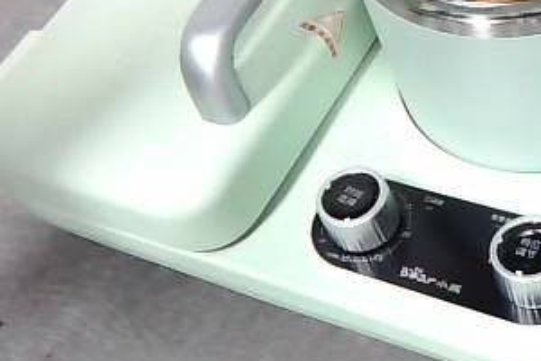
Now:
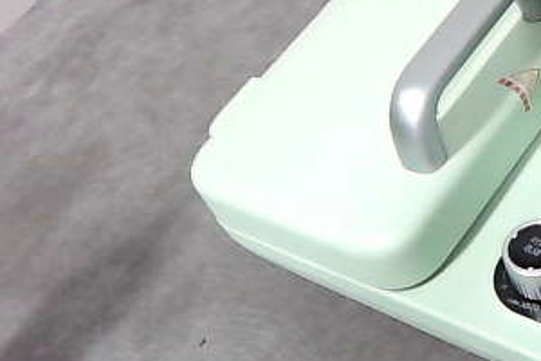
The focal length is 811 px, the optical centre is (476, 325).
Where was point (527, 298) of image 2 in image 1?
[347, 251]
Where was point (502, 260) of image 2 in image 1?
[318, 213]
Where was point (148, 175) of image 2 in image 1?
out of view
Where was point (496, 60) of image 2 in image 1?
[297, 2]
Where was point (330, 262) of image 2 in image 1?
[132, 226]
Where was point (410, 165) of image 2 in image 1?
[209, 115]
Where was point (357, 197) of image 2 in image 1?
[155, 154]
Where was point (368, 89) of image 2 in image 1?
[161, 37]
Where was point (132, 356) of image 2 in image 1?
out of view
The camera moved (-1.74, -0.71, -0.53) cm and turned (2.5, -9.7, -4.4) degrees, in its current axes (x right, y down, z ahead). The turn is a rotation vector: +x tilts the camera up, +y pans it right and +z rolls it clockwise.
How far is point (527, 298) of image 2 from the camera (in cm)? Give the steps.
Match in image 1: (347, 251)
Lens distortion: small
Corrected for the turn = (347, 251) rotated by (-2.5, 9.7, 4.4) degrees = (490, 283)
Disparity in x = 490 - 527 = -37 px
Pixels from centre = 490 - 476 = 14 px
Depth = (focal length * move right - pixels from centre * move ahead) / disparity = (811 * (-1.74) - 14 * (-0.53)) / (-37) = (-1411.14 - (-7.42)) / (-37) = -1403.72 / (-37) = 37.9 cm
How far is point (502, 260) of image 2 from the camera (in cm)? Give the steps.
Match in image 1: (318, 213)
Lens distortion: small
Corrected for the turn = (318, 213) rotated by (-2.5, 9.7, 4.4) degrees = (465, 244)
Disparity in x = 465 - 502 = -37 px
Pixels from centre = 465 - 476 = -11 px
Depth = (focal length * move right - pixels from centre * move ahead) / disparity = (811 * (-1.74) - (-11) * (-0.53)) / (-37) = (-1411.14 - 5.83) / (-37) = -1416.97 / (-37) = 38.3 cm
